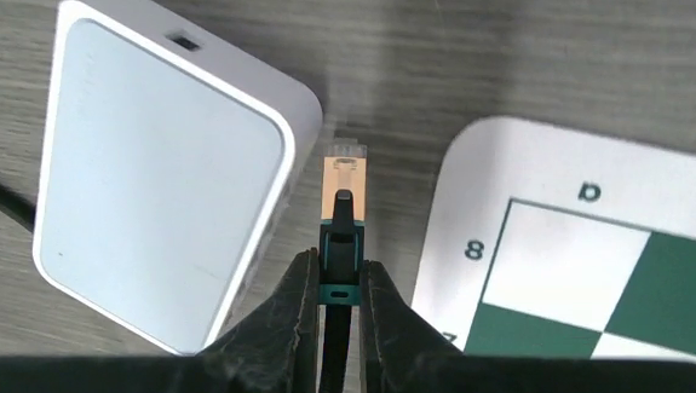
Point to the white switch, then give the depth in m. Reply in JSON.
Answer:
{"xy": [157, 166], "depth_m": 0.148}

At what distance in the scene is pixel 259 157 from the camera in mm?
136

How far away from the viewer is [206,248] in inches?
6.10

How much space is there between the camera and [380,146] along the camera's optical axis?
15.0 cm

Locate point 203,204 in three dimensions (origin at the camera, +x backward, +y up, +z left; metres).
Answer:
(-0.148, -0.003, 0.041)

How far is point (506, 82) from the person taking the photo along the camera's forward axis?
132 mm

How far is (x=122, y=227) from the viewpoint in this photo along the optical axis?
0.535 ft

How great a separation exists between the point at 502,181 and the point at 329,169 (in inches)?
1.88

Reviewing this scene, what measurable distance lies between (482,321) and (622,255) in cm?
4.7

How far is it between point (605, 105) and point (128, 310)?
16.0 cm

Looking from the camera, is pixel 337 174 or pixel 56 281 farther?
pixel 56 281

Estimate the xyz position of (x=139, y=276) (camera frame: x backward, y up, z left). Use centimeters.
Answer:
(-17.0, -2.6, 6.8)

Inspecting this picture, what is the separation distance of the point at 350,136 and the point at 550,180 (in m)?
0.056

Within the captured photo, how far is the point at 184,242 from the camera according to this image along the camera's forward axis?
0.515ft

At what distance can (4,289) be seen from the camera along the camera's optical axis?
23.2cm

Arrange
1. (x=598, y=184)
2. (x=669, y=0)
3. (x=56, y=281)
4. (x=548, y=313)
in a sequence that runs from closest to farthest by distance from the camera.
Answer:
(x=669, y=0) → (x=598, y=184) → (x=548, y=313) → (x=56, y=281)

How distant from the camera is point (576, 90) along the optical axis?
0.422 ft
